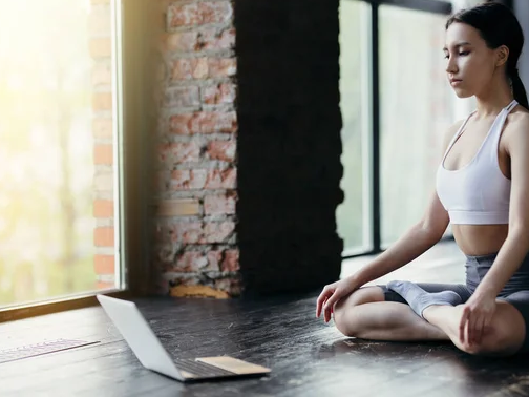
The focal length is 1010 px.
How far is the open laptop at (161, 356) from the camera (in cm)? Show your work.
Endpoints: (96, 296), (258, 375)
Physical span: about 40.9 cm
Span in pixels = sqrt((258 - 96)^2 + (375 - 296)^2) = 180 px
Distance from the camera = focal length * physical span / span in pixels = 1010 * 40.9 / 180 = 229.5 cm
